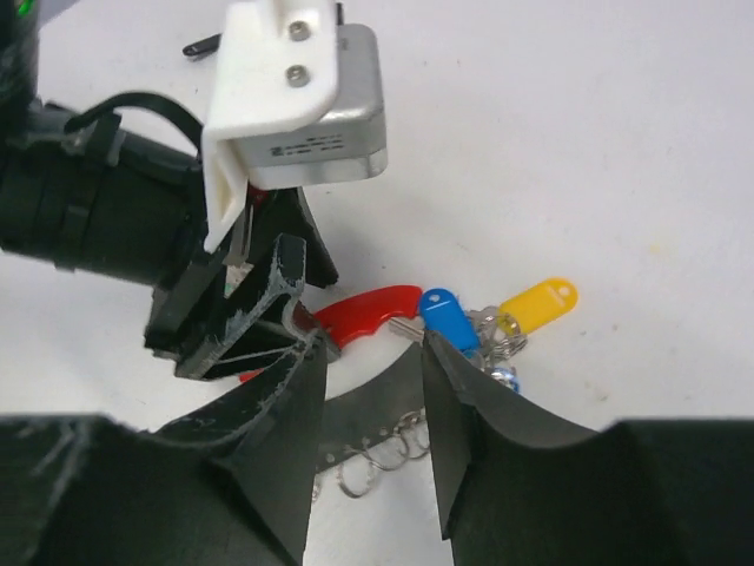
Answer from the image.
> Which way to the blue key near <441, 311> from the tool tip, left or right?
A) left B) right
B) right
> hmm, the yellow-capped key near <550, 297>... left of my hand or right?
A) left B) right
B) right
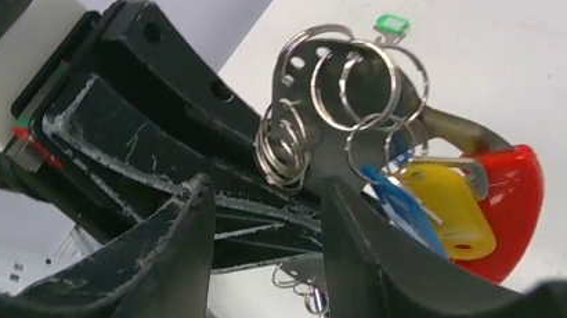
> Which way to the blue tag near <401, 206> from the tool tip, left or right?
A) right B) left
A) right
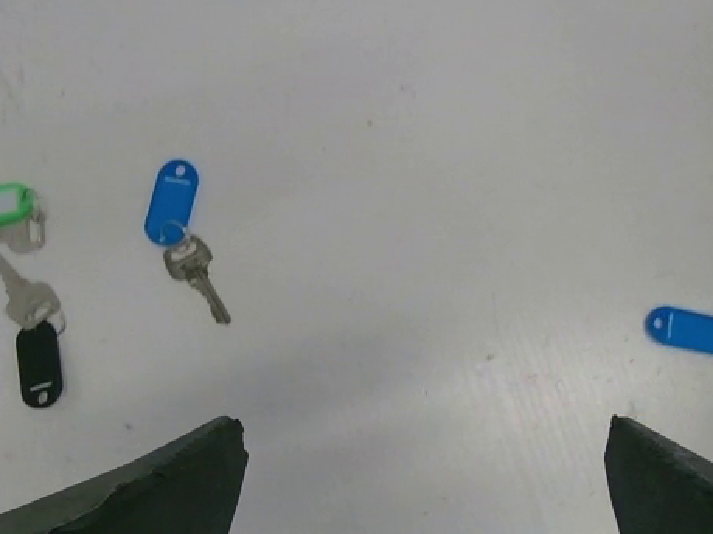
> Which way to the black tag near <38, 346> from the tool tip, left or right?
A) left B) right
A) left
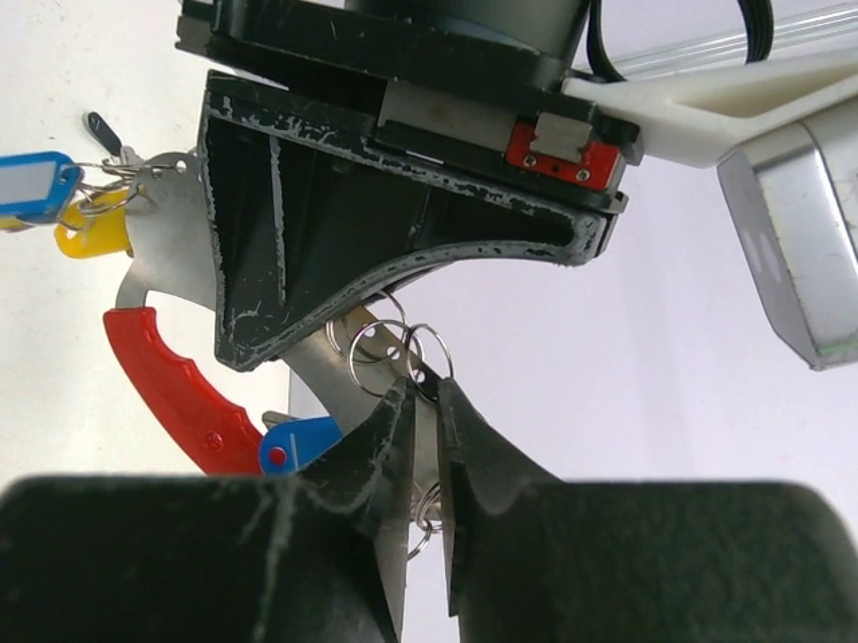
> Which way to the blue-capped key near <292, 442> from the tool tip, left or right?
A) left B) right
A) left
